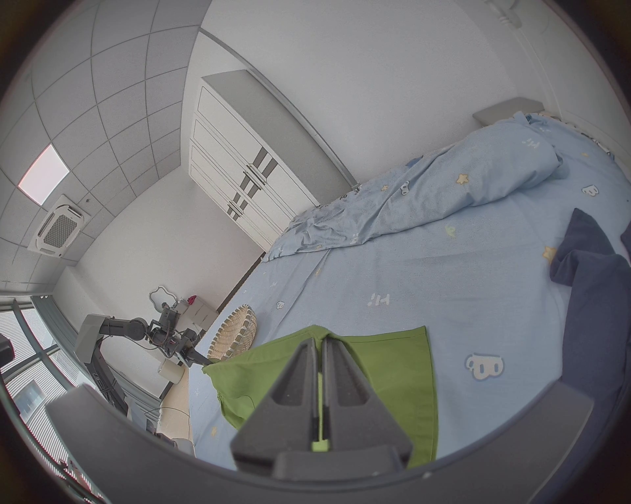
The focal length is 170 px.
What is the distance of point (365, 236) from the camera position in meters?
0.55

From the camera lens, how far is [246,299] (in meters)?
0.98

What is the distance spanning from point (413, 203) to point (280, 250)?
0.83 m

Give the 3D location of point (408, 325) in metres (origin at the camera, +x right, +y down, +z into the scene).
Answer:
(0.160, 0.126, 0.257)

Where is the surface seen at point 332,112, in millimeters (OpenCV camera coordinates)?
(149, -1166, 1163)

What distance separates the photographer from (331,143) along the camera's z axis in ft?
4.56

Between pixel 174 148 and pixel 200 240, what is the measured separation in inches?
77.04

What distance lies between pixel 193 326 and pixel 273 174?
313.7 cm

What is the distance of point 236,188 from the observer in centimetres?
175.3

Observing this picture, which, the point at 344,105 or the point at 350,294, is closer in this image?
the point at 350,294

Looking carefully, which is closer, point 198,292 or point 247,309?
point 247,309

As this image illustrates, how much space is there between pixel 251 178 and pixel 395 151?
129.5 cm

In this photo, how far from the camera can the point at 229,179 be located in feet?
5.51

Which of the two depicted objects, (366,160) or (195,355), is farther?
(366,160)

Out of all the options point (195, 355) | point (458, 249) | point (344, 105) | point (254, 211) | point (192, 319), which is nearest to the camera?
point (458, 249)

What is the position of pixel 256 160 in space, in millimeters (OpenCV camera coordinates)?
(-494, -781, 1295)

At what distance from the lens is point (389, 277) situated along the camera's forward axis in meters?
0.37

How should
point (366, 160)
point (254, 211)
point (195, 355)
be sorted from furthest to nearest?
point (254, 211) > point (366, 160) > point (195, 355)

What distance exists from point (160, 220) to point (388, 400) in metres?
4.13

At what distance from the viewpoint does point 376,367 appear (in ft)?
0.77

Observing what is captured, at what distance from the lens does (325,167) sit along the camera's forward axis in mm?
1459

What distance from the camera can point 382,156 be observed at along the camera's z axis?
4.128 feet

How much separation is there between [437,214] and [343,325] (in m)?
0.36
